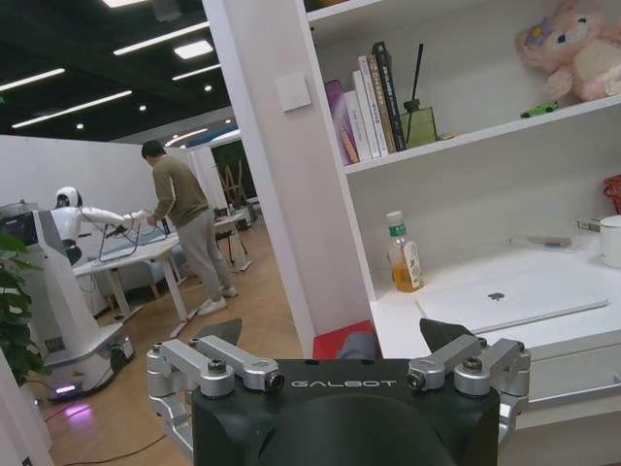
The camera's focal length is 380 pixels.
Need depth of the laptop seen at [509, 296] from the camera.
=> 30.8 inches
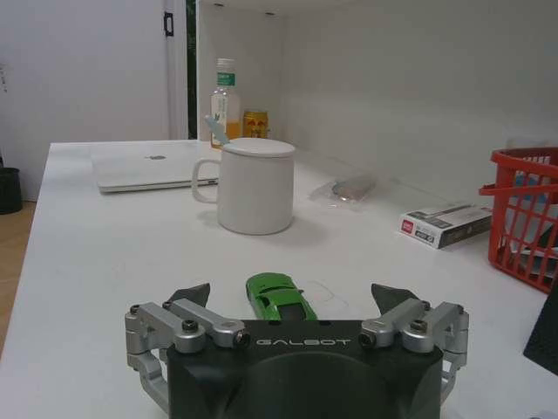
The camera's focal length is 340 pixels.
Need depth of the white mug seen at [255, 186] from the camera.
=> 14.5 inches
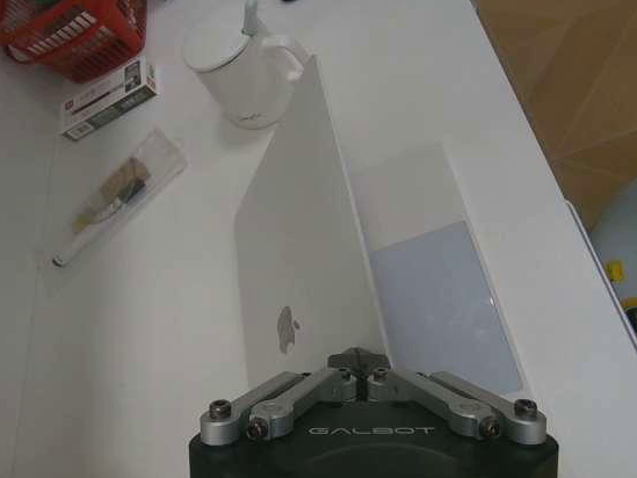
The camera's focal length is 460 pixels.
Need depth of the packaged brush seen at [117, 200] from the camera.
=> 21.3 inches
